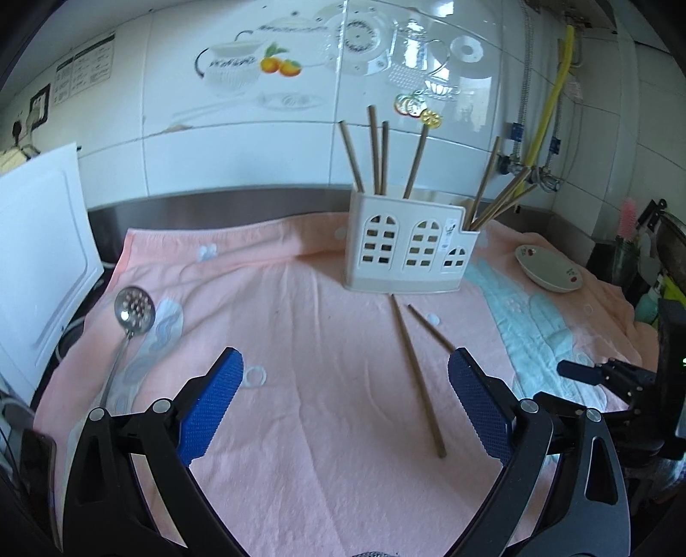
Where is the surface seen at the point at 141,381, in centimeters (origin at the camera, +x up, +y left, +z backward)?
(-11.0, 21.4, -19.9)

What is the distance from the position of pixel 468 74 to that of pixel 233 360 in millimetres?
570

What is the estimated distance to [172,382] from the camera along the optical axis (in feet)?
0.692

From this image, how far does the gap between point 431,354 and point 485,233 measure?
37.4 cm

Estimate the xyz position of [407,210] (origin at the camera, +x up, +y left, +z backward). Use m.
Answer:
(0.083, -0.077, -0.315)

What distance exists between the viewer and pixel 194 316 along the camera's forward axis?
0.292m

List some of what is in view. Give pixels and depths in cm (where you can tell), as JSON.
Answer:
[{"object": "slotted metal spoon", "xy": [129, 326], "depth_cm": 24.6}, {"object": "white utensil holder", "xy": [405, 248], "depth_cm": 34.7}, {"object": "small white dish", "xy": [549, 267], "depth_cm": 49.5}, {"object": "white board", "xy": [38, 258]}]

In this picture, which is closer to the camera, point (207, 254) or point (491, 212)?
point (491, 212)

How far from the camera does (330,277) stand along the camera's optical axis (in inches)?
15.82

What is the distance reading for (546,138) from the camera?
426mm

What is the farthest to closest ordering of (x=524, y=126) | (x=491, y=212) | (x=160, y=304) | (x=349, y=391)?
(x=524, y=126)
(x=491, y=212)
(x=160, y=304)
(x=349, y=391)

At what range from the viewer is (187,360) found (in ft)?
0.779

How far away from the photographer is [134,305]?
25.3 cm

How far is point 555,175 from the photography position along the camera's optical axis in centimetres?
52.8

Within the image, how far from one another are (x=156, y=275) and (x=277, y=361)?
0.260 metres

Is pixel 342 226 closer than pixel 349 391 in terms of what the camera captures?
No

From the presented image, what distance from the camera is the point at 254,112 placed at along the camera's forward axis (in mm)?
336

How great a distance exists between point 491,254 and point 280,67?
55.5cm
